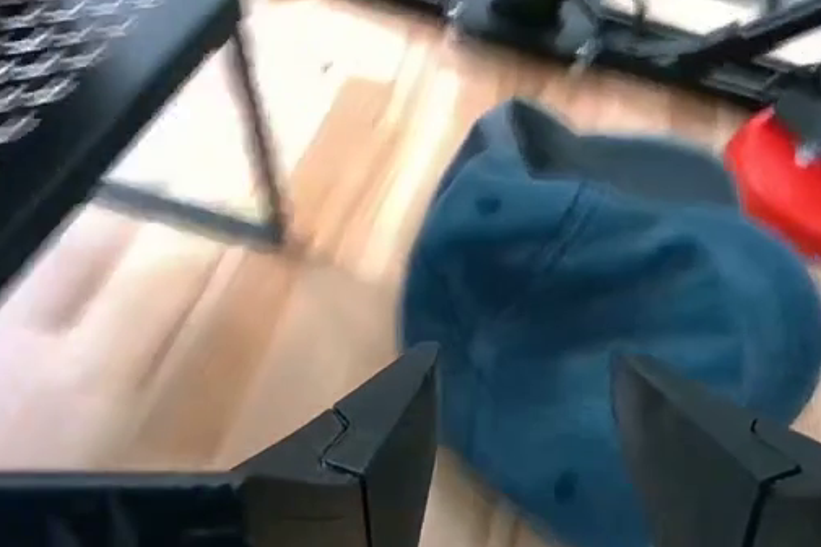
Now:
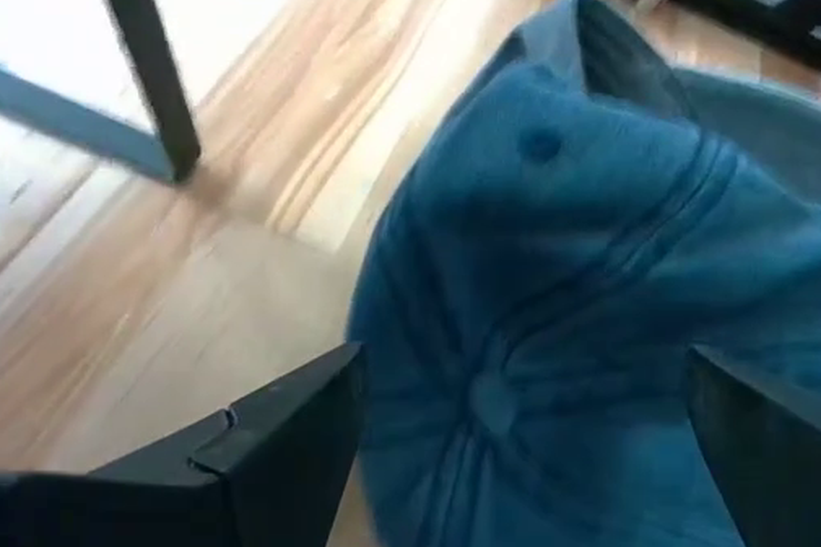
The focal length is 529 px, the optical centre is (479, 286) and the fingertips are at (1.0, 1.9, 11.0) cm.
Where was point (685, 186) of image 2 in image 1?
[571, 214]
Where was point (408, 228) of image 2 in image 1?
[423, 262]
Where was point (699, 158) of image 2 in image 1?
[579, 199]
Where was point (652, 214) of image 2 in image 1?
[556, 232]
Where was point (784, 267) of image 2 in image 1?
[641, 257]
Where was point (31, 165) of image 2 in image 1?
[188, 252]
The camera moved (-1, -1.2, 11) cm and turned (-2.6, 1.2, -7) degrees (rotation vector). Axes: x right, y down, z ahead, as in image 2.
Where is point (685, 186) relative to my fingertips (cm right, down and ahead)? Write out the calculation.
Match in image 1: (571, 214)
Lens distortion: small
With the camera's turn undone = (571, 214) rotated by (2.6, -1.2, 7) degrees = (570, 201)
Shift in x = 570 − 685 = -115 px
Pixels from centre = 570 − 479 = 91 px
Depth = (focal length × move right − pixels from centre × move ahead) / shift = (529 × (-1) − 91 × 11) / (-115) = (-529 − 1001) / (-115) = -1530 / (-115) = 13.3 cm
Right of the camera = (x − centre x) × depth / focal length = (685 − 479) × 13.3 / 529 = 5.2 cm
Down from the camera = (y − centre y) × depth / focal length = (186 − 286) × 13.3 / 529 = -2.5 cm
From the fingertips = (right, down, depth) − fingertips = (5.2, -2.5, 13.3) − (1.0, 1.9, 11.0) = (4.2, -4.4, 2.3) cm
Is that point where the fingertips would close? no
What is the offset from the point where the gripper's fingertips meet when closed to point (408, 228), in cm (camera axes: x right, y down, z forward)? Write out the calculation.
Match in image 1: (423, 262)
Lens distortion: small, but the point shifts too little to triangulate reliably
Depth ≈ 13.5 cm
Right of the camera = (x − centre x) × depth / focal length = (408 − 479) × 13.5 / 529 = -1.8 cm
Down from the camera = (y − centre y) × depth / focal length = (228 − 286) × 13.5 / 529 = -1.5 cm
From the fingertips = (right, down, depth) − fingertips = (-1.8, -1.5, 13.5) − (1.0, 1.9, 11.0) = (-2.8, -3.4, 2.5) cm
Is that point where the fingertips would close? no
